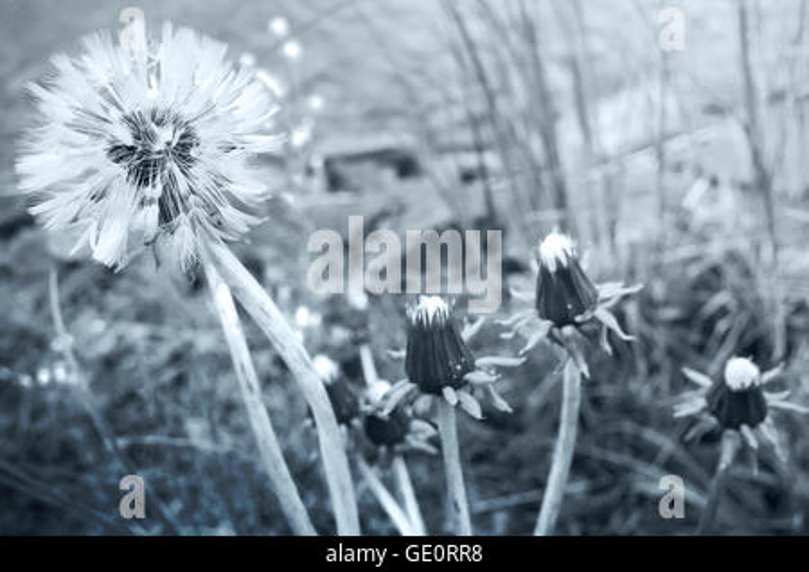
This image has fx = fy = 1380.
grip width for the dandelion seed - 1.7 in
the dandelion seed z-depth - 9.1 in
